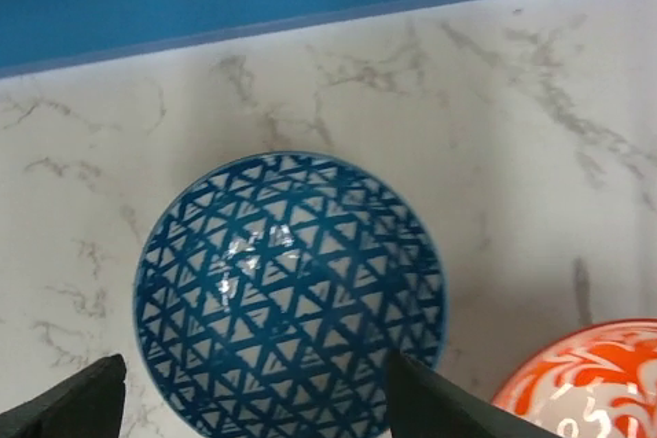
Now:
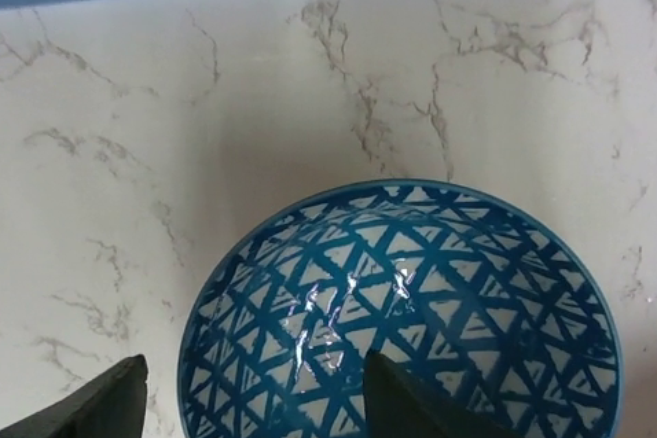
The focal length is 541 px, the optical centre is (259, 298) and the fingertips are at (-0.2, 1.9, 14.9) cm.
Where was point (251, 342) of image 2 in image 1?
[194, 298]
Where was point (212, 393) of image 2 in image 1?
[161, 327]
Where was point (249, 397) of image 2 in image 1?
[195, 340]
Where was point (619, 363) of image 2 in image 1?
[441, 268]
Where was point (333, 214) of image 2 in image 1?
[236, 185]
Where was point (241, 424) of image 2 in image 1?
[187, 358]
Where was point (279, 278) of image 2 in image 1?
[212, 247]
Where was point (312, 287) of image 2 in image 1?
[240, 257]
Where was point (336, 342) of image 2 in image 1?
[262, 301]
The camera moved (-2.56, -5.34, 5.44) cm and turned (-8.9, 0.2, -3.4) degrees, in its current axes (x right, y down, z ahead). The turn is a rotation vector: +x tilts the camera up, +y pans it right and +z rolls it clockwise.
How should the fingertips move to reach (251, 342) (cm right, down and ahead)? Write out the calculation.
In image 1: (194, 298)
Lens distortion: small
With the camera's turn undone = (194, 298) rotated by (8.9, -0.2, 3.4) degrees = (194, 209)
Shift in y = 209 − 342 = -133 px
Pixels from centre = 209 − 298 = -89 px
Depth = (focal length × move down − pixels from centre × move ahead) / shift = (541 × (-5.34) − (-89) × 5.44) / (-133) = (-2888.94 − (-484.16)) / (-133) = -2404.78 / (-133) = 18.1 cm
Right of the camera = (x − centre x) × depth / focal length = (251 − 259) × 18.1 / 541 = -0.3 cm
Down from the camera = (y − centre y) × depth / focal length = (342 − 298) × 18.1 / 541 = 1.5 cm
From the fingertips = (right, down, depth) − fingertips = (-0.3, 1.5, 18.1) − (-0.2, 1.9, 14.9) = (-0.1, -0.4, 3.2) cm
Between the fingers? no
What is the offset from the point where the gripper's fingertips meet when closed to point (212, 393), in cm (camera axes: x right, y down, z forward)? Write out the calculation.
In image 1: (161, 327)
Lens distortion: small
With the camera's turn undone = (161, 327) rotated by (8.9, -0.2, 3.4) degrees = (160, 237)
Shift in y = 237 − 393 = -156 px
Pixels from centre = 237 − 298 = -61 px
Depth = (focal length × move down − pixels from centre × move ahead) / shift = (541 × (-5.34) − (-61) × 5.44) / (-156) = (-2888.94 − (-331.84)) / (-156) = -2557.1 / (-156) = 16.4 cm
Right of the camera = (x − centre x) × depth / focal length = (212 − 259) × 16.4 / 541 = -1.4 cm
Down from the camera = (y − centre y) × depth / focal length = (393 − 298) × 16.4 / 541 = 2.9 cm
From the fingertips = (right, down, depth) − fingertips = (-1.4, 2.9, 16.4) − (-0.2, 1.9, 14.9) = (-1.2, 1.0, 1.5) cm
Between the fingers? maybe
